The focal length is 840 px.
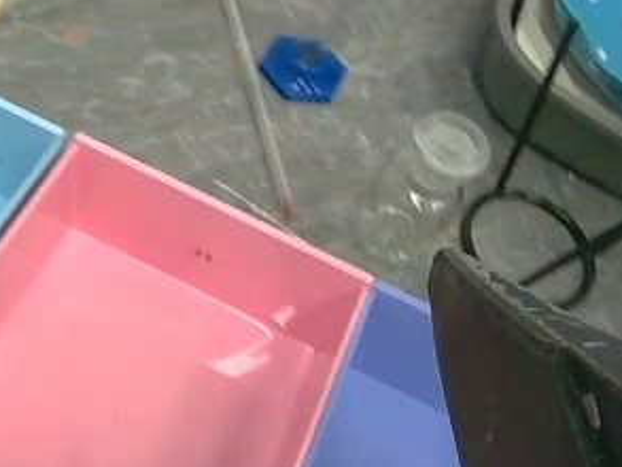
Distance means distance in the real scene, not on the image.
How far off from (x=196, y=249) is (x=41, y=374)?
93 mm

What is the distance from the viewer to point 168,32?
0.519m

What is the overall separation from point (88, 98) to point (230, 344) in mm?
171

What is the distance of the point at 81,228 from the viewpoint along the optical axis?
0.422 m

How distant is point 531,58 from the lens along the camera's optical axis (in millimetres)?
553

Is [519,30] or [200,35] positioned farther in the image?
[519,30]

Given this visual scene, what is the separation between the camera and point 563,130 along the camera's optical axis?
20.47 inches

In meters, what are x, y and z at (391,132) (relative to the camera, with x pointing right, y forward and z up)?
(0.049, 0.528, 0.064)

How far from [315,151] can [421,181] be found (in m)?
0.099

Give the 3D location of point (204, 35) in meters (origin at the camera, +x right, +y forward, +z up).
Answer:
(-0.069, 0.527, 0.128)

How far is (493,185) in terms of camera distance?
52.9 centimetres

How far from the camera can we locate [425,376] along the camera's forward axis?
1.353 feet

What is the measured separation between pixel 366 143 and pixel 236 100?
0.084 meters

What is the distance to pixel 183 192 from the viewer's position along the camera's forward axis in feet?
1.212

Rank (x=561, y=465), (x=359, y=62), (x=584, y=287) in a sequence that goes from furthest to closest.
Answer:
(x=359, y=62)
(x=584, y=287)
(x=561, y=465)

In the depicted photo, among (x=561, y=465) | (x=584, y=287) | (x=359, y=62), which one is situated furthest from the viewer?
(x=359, y=62)

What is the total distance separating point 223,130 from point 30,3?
5.90 inches

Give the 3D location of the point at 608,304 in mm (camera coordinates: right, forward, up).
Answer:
(169, 506, -40)

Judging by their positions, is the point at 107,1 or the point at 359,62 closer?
the point at 107,1

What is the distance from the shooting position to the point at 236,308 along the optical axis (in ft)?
1.404

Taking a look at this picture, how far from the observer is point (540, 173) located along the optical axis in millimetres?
545

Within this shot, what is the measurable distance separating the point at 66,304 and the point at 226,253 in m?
0.084
